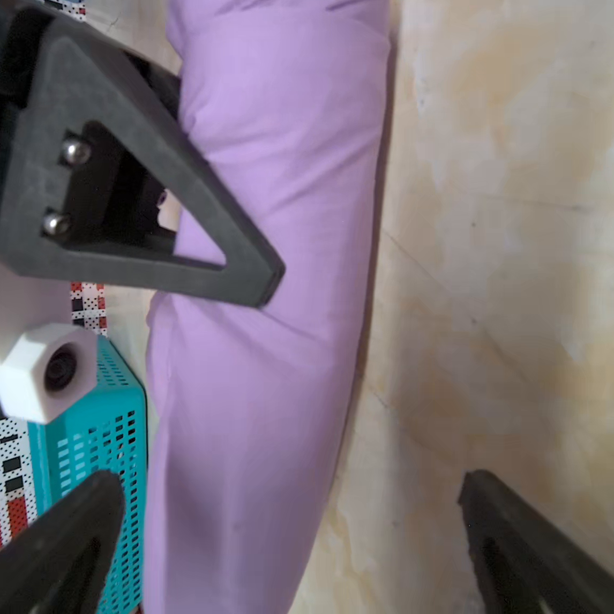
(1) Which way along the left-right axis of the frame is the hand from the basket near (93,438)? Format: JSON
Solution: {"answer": "right"}
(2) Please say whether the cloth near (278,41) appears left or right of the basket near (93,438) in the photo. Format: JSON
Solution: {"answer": "right"}
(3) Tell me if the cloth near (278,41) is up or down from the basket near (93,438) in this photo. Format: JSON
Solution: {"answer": "up"}
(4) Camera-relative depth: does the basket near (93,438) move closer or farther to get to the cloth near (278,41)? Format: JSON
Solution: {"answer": "closer"}
